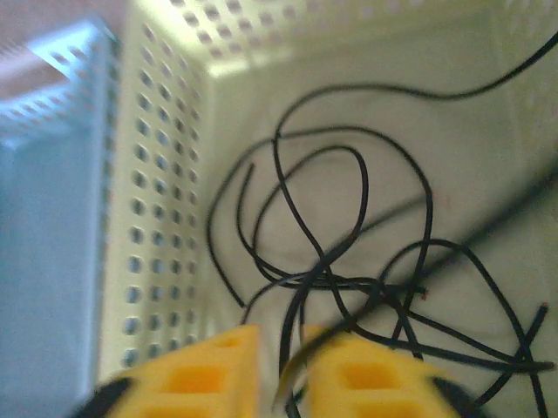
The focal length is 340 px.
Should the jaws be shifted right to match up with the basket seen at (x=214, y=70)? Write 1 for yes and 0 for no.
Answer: 0
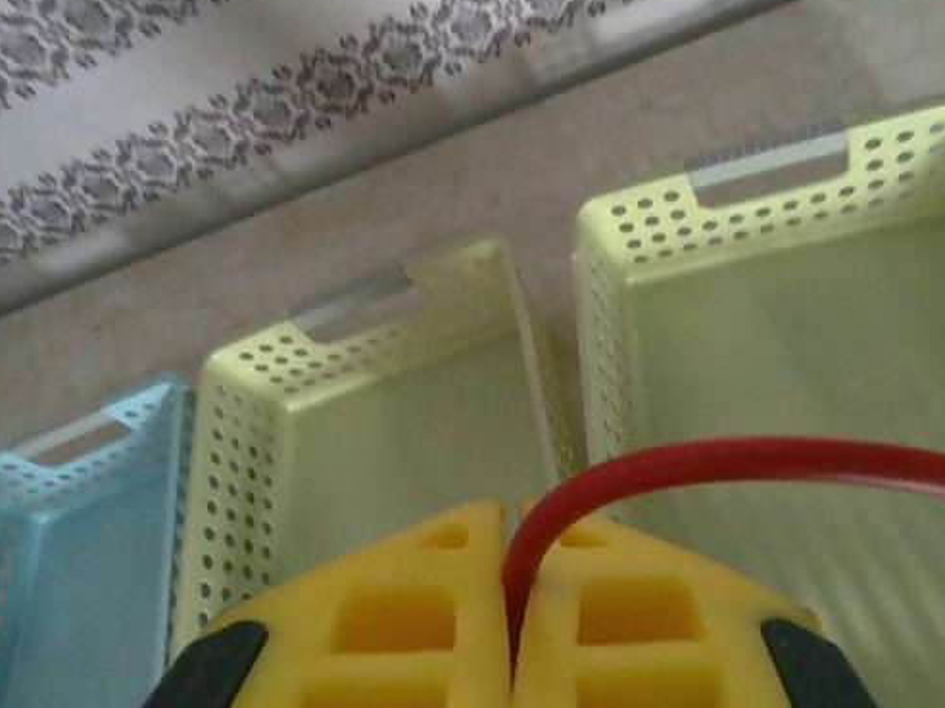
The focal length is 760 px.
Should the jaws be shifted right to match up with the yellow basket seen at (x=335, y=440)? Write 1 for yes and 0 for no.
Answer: 0
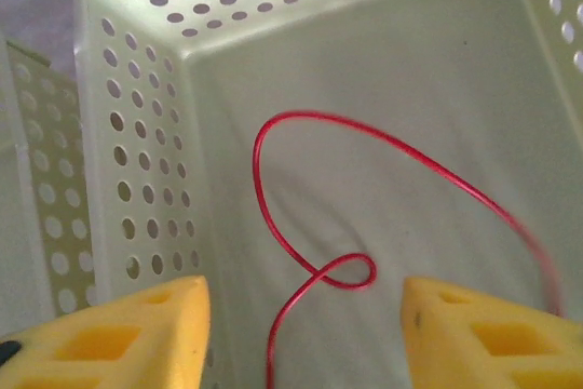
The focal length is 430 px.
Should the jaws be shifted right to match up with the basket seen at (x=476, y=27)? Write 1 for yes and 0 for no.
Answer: 1
